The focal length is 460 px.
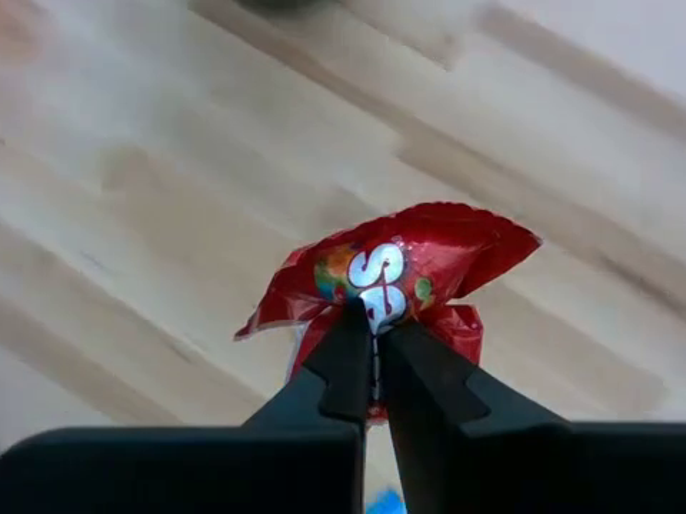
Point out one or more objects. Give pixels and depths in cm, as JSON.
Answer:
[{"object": "wrapper", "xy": [379, 303], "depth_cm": 10.3}, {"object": "red candy", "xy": [386, 271], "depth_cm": 10.5}]

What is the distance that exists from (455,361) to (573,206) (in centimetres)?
21.1

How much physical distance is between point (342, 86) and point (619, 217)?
169mm

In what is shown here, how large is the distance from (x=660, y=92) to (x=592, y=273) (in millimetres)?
102

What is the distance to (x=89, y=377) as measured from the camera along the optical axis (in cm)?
30.1

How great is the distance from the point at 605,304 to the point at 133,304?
27.9cm

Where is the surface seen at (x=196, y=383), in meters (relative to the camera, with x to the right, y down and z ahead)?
(-0.092, 0.079, 0.291)

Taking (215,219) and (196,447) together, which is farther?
(215,219)

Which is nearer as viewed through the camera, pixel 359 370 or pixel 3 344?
pixel 359 370

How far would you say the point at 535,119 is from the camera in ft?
0.828

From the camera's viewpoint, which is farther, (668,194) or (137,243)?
(137,243)

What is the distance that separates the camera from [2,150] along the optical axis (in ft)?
0.979

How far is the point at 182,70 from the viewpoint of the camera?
0.912ft

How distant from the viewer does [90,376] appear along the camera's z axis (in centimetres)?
30.1

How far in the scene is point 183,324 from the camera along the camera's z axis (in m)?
0.289

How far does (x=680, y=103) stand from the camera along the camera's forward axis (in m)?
0.242

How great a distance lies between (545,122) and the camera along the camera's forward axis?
25.2 cm

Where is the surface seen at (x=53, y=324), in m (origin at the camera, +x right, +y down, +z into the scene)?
(-0.190, 0.044, 0.302)
